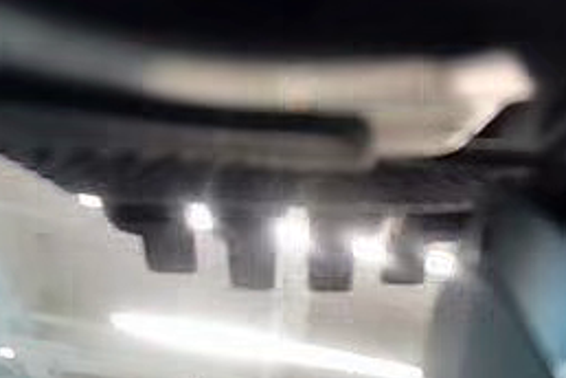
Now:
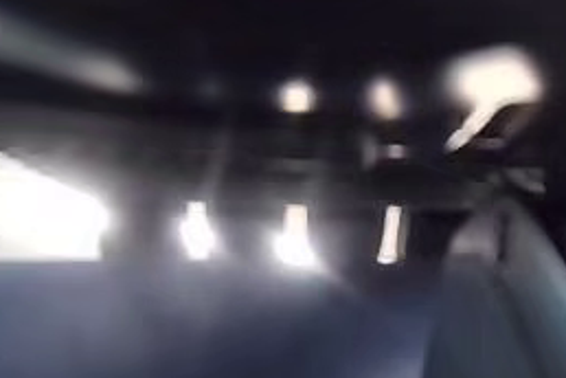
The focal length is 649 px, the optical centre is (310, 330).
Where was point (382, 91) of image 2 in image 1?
moved
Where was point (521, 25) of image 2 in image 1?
on the gripper
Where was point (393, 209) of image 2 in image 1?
on the gripper
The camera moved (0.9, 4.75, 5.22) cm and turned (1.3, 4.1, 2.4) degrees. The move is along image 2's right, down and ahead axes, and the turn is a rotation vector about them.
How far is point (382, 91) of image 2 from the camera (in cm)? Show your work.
Same point in image 1: it moved, so can't triangulate
Depth by eye ≈ 5.1 cm
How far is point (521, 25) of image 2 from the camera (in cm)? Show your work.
Same point in image 1: it moves with the camera, so can't triangulate
Depth by eye ≈ 4.6 cm
